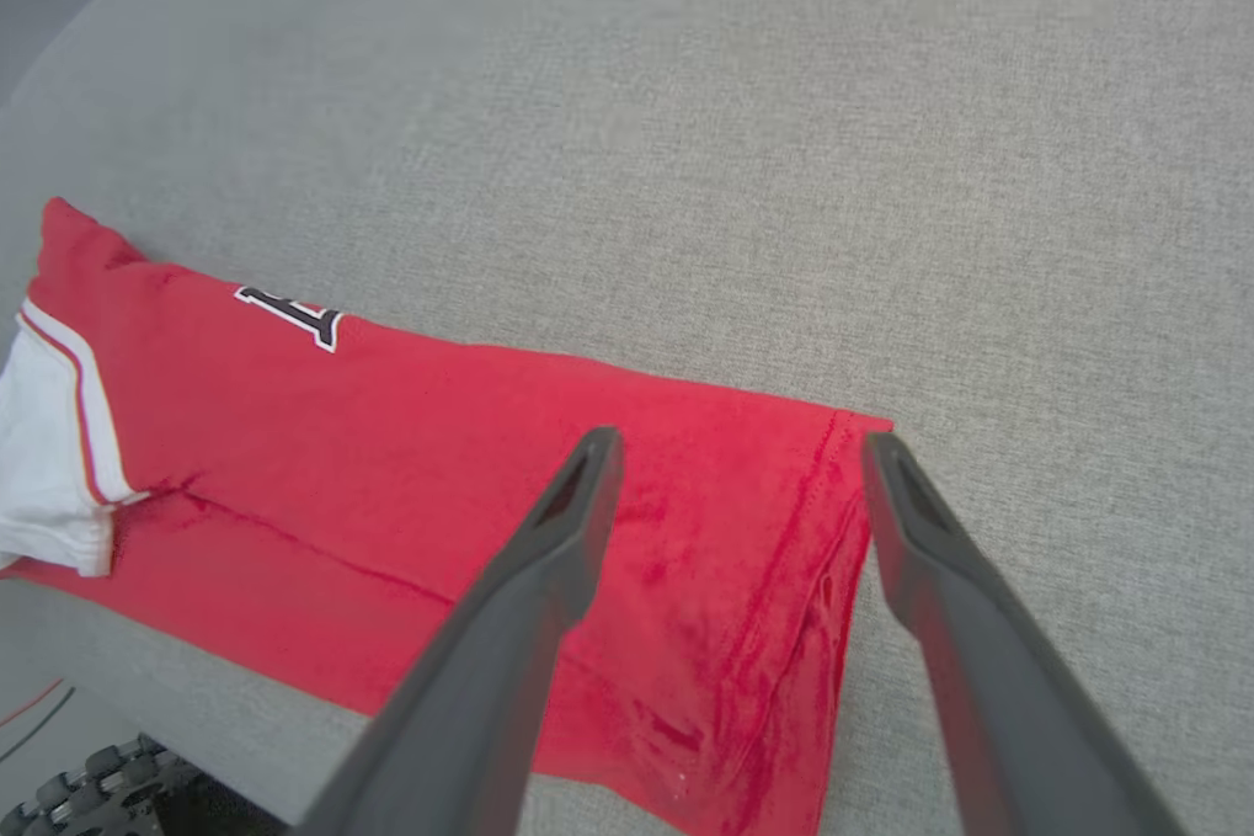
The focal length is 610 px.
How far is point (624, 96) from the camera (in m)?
0.258
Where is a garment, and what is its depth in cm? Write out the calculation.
Position in the image: (295, 464)
Edge pixels: (360, 710), (457, 345)
Span in pixels = √((457 − 360)² + (710 − 345)²) = 378 px
True span ≈ 13.1 cm
Depth = focal length × true span ÷ span in pixels = 610 × 13.1 ÷ 378 = 21.1 cm
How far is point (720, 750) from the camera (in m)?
0.174
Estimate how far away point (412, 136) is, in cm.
27.9
